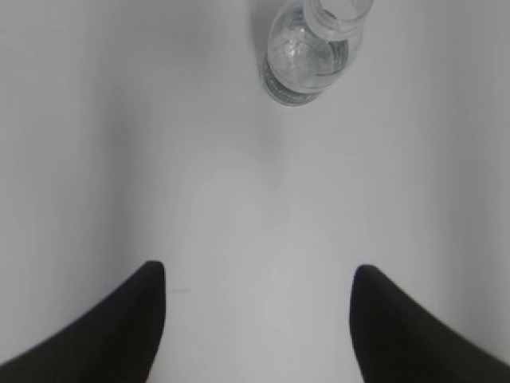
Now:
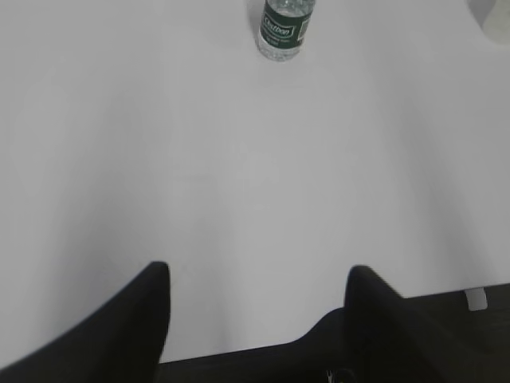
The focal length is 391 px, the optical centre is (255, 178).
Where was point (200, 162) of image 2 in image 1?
[181, 263]
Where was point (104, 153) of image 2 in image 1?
[67, 255]
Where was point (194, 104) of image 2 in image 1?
[172, 180]
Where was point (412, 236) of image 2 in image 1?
hidden
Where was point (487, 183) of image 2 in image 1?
out of view
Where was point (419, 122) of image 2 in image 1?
[468, 198]
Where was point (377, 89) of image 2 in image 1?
[419, 147]
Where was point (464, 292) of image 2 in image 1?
out of view
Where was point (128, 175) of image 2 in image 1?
[97, 284]
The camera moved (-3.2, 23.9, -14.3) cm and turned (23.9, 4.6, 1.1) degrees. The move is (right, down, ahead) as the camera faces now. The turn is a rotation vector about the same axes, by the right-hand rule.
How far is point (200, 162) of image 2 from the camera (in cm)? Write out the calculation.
Same point in image 1: (181, 263)
Lens distortion: small
Corrected for the turn = (181, 263) rotated by (-23.9, -4.6, -1.1) degrees = (132, 471)
Parallax in y = 471 - 162 = 309 px
Pixels from centre = 471 - 178 = 293 px
Depth = (focal length · move down - pixels from centre · move ahead) / parallax = (391 · 23.9 - 293 · (-14.3)) / 309 = (9344.9 - (-4189.9)) / 309 = 13534.8 / 309 = 43.8 cm
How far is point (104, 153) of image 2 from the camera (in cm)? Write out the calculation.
Same point in image 1: (67, 255)
Lens distortion: small
Corrected for the turn = (67, 255) rotated by (-23.9, -4.6, -1.1) degrees = (-15, 467)
Parallax in y = 467 - 153 = 314 px
Pixels from centre = 467 - 178 = 289 px
Depth = (focal length · move down - pixels from centre · move ahead) / parallax = (391 · 23.9 - 289 · (-14.3)) / 314 = (9344.9 - (-4132.7)) / 314 = 13477.6 / 314 = 42.9 cm
